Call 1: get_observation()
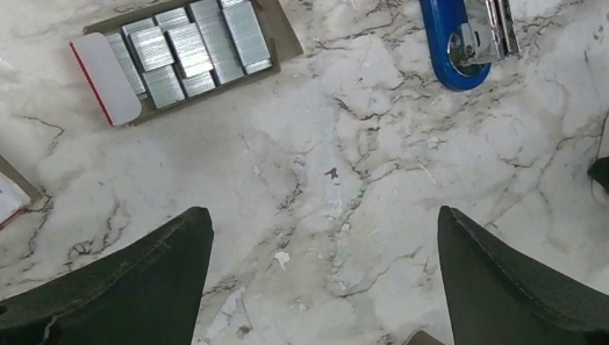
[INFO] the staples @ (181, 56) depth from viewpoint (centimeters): 20.3
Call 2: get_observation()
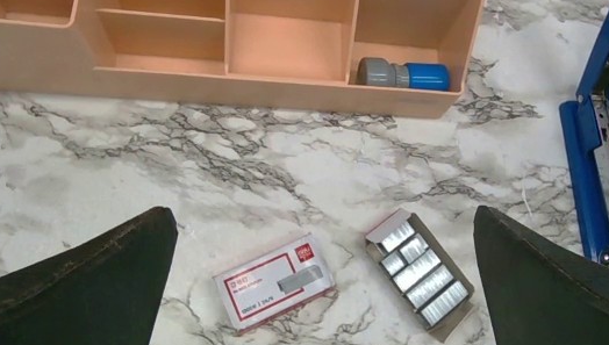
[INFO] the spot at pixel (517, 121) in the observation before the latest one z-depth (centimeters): 29.0
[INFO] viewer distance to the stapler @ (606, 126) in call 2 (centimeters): 36.1
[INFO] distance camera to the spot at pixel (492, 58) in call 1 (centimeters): 23.7
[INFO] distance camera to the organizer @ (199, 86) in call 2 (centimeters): 34.4
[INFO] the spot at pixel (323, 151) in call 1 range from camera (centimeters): 24.3
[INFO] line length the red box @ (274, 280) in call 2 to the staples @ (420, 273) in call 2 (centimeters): 9.7
